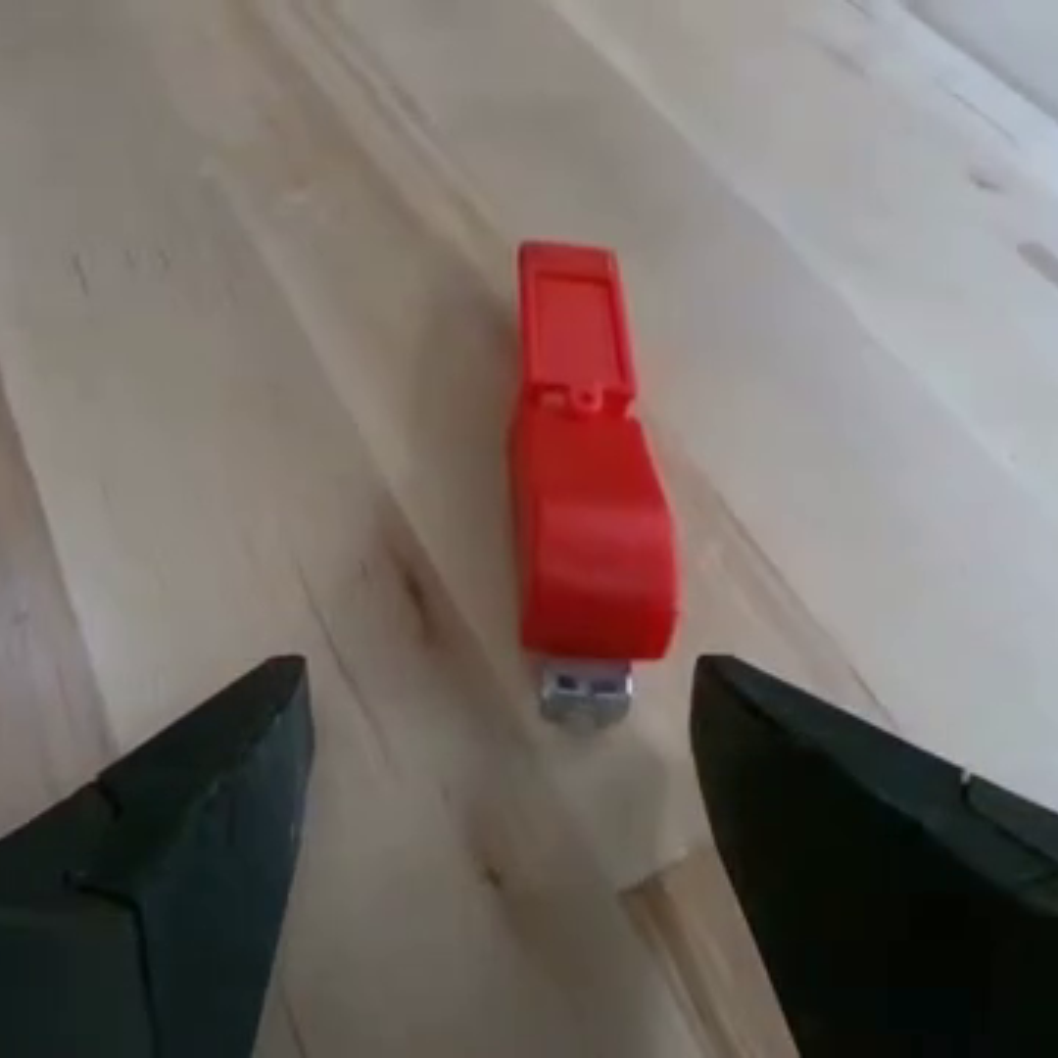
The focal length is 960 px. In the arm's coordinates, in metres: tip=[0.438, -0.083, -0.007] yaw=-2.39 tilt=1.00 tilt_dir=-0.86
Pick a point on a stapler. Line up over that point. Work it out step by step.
Stapler: at (586, 501)
Going straight down, the gripper lands at: (514, 706)
Offset right in the picture ~ 0.007 m
Offset up in the picture ~ 0.018 m
Picture right, in the arm's axes = (cos(yaw), sin(yaw)) = (cos(-2.39), sin(-2.39)) = (-0.731, -0.683)
Picture up, in the arm's axes = (-sin(yaw), cos(yaw)) = (0.683, -0.731)
Move = offset right * picture right + offset up * picture up = 0.007 * (-0.731, -0.683) + 0.018 * (0.683, -0.731) = (0.007, -0.018) m
New position = tip + move = (0.438, -0.083) + (0.007, -0.018) = (0.445, -0.101) m
Length of the move = sqrt(0.007**2 + (-0.018)**2) = 0.019 m
Lined up before the move (within 0.02 m)? 0.019 < 0.02, so yes
